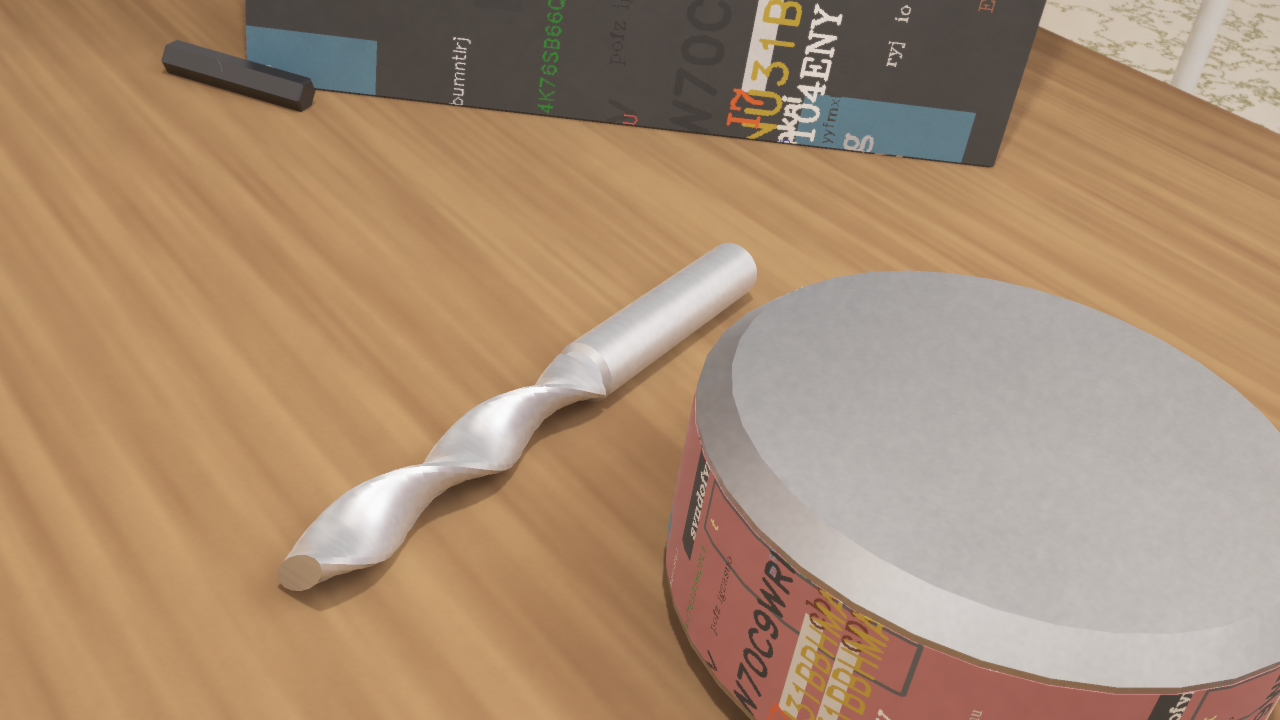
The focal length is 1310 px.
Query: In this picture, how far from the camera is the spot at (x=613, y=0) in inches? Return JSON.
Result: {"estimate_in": 11.9}
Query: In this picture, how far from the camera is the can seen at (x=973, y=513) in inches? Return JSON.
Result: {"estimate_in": 6.1}
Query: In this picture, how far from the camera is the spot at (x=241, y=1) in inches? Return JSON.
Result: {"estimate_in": 13.9}
